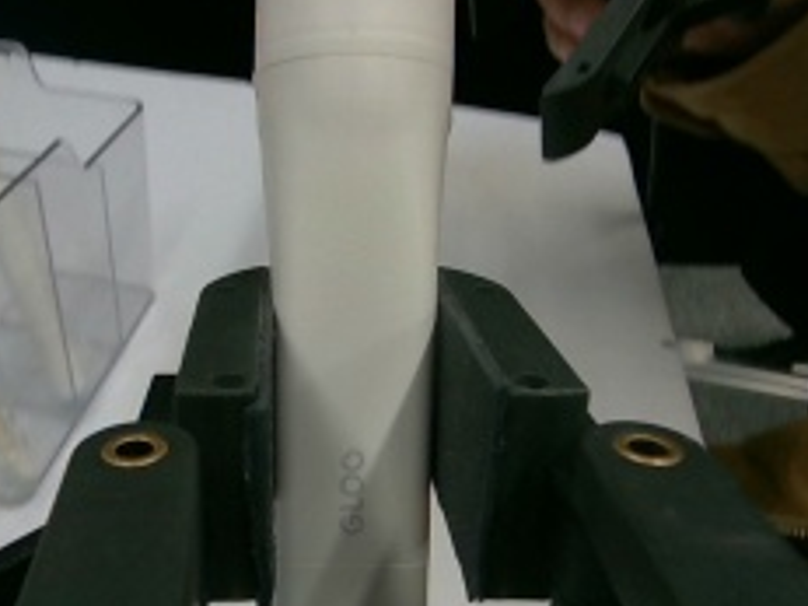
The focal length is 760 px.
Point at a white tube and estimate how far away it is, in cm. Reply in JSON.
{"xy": [351, 5], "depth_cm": 7.8}
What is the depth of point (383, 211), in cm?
8.3
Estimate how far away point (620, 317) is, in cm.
34.3
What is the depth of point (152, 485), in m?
0.066
